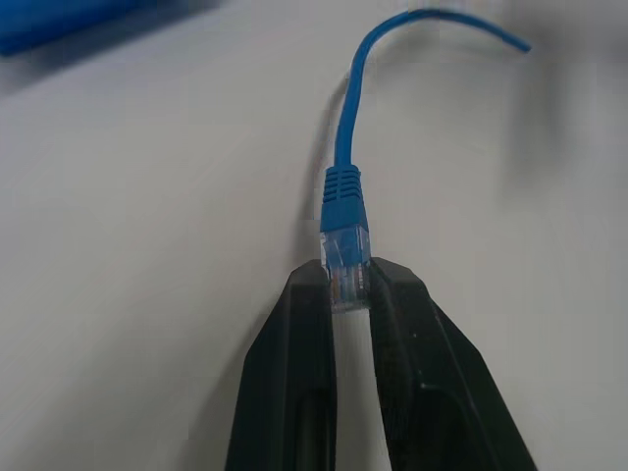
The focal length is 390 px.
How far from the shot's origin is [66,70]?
0.156 meters

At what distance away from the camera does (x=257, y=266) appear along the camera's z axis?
0.121 metres

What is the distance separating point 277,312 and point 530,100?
197mm

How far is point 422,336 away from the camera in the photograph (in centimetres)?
6.7

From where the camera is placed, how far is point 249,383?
63 mm

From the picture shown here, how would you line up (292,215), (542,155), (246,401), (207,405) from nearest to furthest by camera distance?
(246,401), (207,405), (292,215), (542,155)

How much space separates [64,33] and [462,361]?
0.660 feet

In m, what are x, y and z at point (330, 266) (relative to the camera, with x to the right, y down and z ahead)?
(0.004, 0.007, 0.096)

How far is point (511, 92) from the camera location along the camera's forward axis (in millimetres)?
202

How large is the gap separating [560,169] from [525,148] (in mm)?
18

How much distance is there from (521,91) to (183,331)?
0.205 meters

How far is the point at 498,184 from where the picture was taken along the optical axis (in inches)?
6.44

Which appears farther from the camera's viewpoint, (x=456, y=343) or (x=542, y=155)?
(x=542, y=155)

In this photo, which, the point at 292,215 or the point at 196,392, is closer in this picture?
the point at 196,392

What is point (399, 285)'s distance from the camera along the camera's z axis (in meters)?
0.077

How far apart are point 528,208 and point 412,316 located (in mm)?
117

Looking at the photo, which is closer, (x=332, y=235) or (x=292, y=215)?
(x=332, y=235)

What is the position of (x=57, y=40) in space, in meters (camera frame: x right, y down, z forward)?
(-0.111, -0.085, 0.165)

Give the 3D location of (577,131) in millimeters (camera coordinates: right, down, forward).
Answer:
(135, -54, 196)

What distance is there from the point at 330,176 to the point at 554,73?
0.621 ft

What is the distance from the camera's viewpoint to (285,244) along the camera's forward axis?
12.7 centimetres

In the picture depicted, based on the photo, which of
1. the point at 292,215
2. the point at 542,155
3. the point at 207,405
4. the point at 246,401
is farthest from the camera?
the point at 542,155

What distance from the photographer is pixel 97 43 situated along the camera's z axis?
16.8 centimetres
